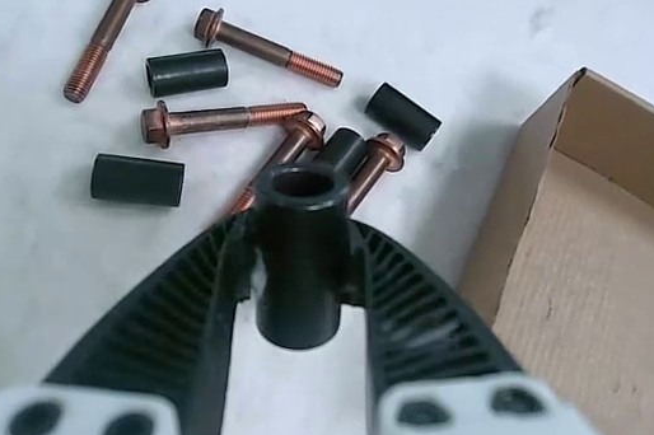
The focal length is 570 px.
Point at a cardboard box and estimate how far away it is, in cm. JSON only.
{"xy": [619, 244], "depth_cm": 28.2}
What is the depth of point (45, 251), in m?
0.218
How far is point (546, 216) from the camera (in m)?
0.280
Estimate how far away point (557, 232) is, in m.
0.277
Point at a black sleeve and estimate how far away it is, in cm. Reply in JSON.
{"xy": [302, 249], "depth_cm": 11.9}
